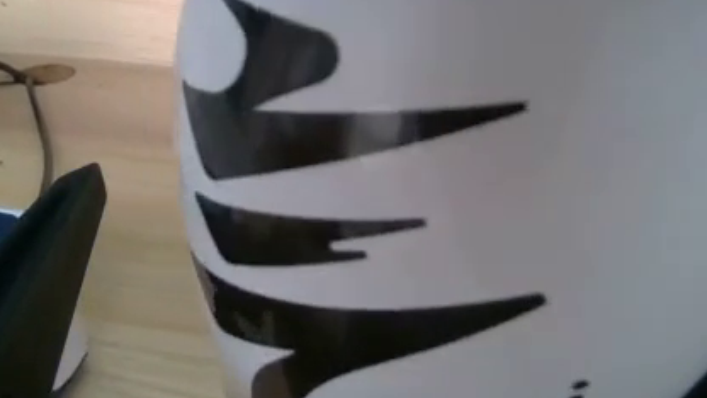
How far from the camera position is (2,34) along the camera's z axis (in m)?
0.408

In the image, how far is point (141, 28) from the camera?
39.9cm

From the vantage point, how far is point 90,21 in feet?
1.304

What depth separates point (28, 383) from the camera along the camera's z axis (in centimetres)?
7.9

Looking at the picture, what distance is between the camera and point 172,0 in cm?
38.8

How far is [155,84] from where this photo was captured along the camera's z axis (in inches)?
16.47

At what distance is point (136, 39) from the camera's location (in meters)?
0.403

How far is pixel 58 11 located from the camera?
0.395 meters

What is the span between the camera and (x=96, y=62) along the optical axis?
0.414 meters
